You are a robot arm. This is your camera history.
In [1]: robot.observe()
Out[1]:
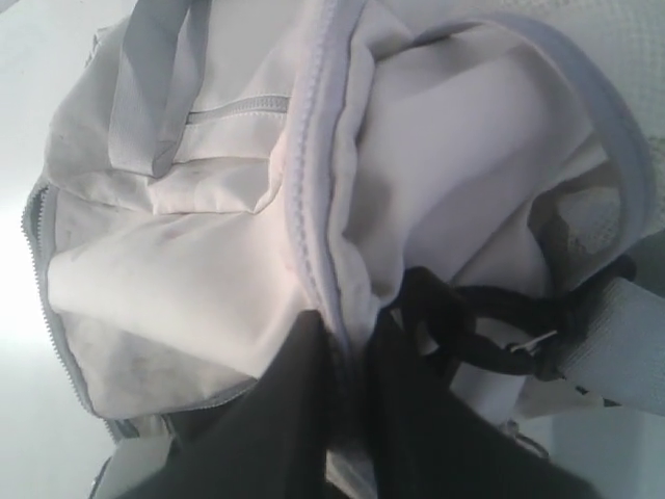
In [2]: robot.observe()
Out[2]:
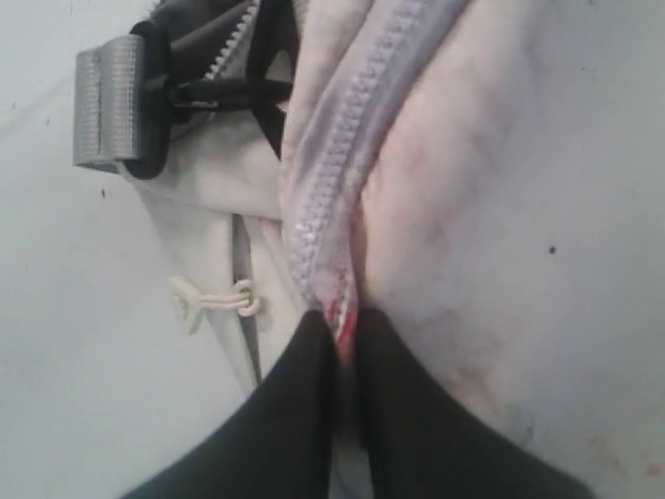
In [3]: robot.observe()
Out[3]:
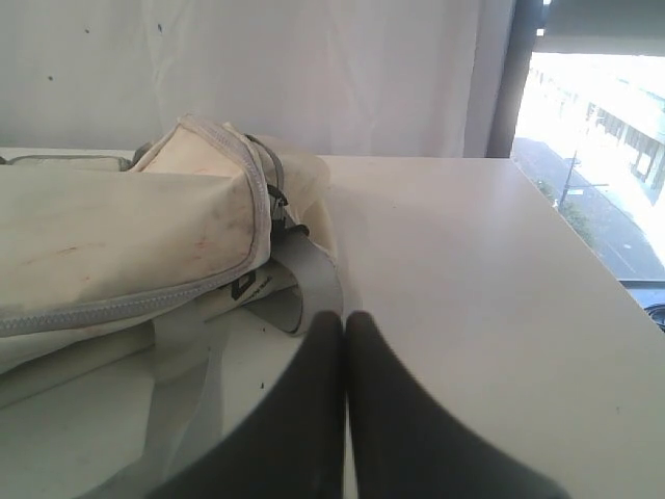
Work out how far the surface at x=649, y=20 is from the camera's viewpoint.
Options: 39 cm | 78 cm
78 cm
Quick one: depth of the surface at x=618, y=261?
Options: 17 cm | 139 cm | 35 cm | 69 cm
139 cm
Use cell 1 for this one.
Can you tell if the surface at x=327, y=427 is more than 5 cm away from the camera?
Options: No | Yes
Yes
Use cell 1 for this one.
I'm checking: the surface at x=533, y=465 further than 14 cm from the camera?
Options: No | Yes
No
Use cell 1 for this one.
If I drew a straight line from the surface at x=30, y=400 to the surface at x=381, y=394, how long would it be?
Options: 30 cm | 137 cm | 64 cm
64 cm
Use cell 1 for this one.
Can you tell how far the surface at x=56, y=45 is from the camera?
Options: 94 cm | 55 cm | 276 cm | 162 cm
55 cm
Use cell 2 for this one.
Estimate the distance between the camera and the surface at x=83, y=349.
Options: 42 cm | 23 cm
23 cm
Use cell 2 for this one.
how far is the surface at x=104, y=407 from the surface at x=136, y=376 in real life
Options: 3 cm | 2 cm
2 cm
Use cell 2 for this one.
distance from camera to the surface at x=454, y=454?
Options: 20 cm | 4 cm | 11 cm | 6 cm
6 cm
